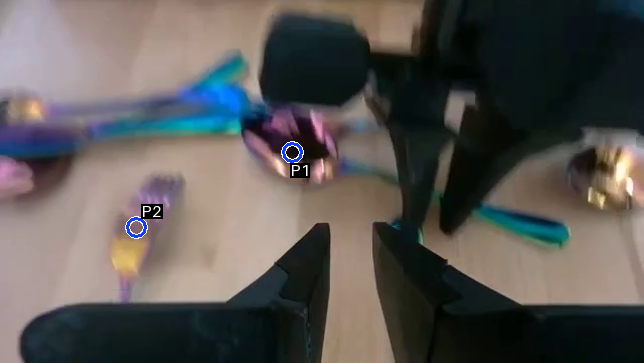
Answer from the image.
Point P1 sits 11cm from the gripper's fingertips.
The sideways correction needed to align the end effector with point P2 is 13cm to the left.
